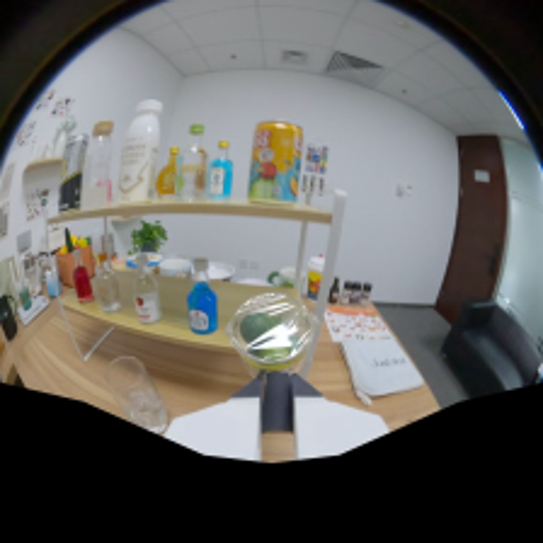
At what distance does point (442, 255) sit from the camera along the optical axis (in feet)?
6.771

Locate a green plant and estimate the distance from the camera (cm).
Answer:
(149,236), 133.9 cm

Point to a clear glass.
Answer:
(270, 330)

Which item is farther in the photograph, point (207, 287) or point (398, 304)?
point (398, 304)

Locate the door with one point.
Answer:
(478,219)

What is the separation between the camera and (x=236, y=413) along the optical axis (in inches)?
2.97

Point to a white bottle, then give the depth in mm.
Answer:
(141, 151), 187 mm

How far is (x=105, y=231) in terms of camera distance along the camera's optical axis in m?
0.391

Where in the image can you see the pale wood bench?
[54,364]

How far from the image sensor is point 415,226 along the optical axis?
1964 mm

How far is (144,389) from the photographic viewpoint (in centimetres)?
19.3

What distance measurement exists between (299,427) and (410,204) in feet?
8.241

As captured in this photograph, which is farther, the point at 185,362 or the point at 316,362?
the point at 316,362

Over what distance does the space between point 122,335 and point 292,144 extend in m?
0.560

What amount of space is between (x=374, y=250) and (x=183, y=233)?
6.693 ft

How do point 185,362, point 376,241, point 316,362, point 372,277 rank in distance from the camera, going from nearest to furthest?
point 185,362 → point 316,362 → point 376,241 → point 372,277

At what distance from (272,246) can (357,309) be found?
147.7 cm

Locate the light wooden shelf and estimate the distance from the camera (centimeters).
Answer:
[195, 212], 19.4 centimeters

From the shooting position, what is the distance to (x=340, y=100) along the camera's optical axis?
4.977 ft

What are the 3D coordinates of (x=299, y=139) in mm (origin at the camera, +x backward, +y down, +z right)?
(-189, -140, 29)

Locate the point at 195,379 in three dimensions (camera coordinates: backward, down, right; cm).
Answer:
(-36.3, 21.1, -15.1)

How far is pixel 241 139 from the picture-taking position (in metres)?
1.717

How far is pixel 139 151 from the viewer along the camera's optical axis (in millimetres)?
185
